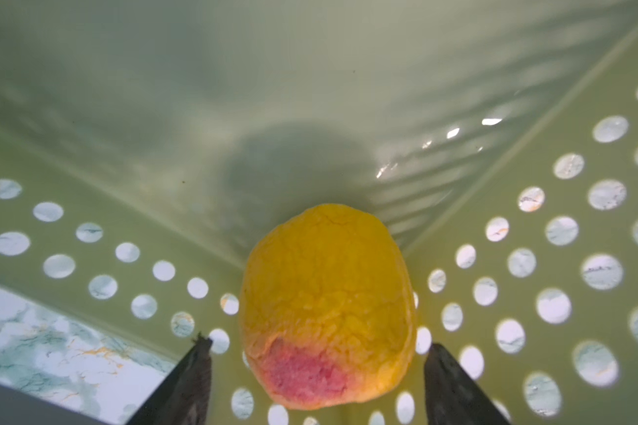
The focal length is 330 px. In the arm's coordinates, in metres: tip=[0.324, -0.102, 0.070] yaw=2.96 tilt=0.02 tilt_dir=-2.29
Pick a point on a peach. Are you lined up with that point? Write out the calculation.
Peach: pixel (327, 306)
Where the gripper would land: (311, 324)
Offset right in the picture ≈ 0.005 m
Offset up in the picture ≈ 0.005 m
Picture right, in the arm's axes = (cos(yaw), sin(yaw)) = (cos(2.96), sin(2.96)) = (-0.984, 0.181)
Picture up, in the arm's axes = (-sin(yaw), cos(yaw)) = (-0.181, -0.984)
Move = offset right * picture right + offset up * picture up = 0.005 * (-0.984, 0.181) + 0.005 * (-0.181, -0.984) = (-0.006, -0.004) m
Target = tip + move = (0.324, -0.102) + (-0.006, -0.004) = (0.318, -0.106) m
Distance to move = sqrt((-0.006)^2 + (-0.004)^2) = 0.007 m
Lined up (within 0.02 m)? 0.007 < 0.02, so yes
